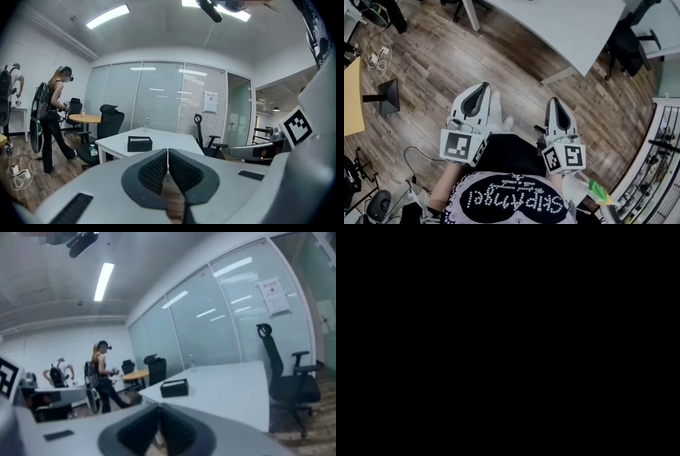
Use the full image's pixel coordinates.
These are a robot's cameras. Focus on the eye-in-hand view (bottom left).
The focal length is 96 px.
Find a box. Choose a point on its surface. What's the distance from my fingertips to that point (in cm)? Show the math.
Where the fingertips would meet: at (153, 401), depth ≈ 10.7 cm
Box: at (174, 387), depth ≈ 66.8 cm
Ahead = object depth - fingertip depth = 66.8 - 10.7 = 56.1 cm
Right of the fingertips ≈ 11.4 cm
Down from the fingertips ≈ 17.3 cm
Straight-line distance = √(ahead² + right² + down²) = √(56.1² + 11.4² + 17.3²) = 59.8 cm
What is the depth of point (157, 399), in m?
0.697
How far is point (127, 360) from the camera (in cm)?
355.2
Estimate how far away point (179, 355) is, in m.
2.011
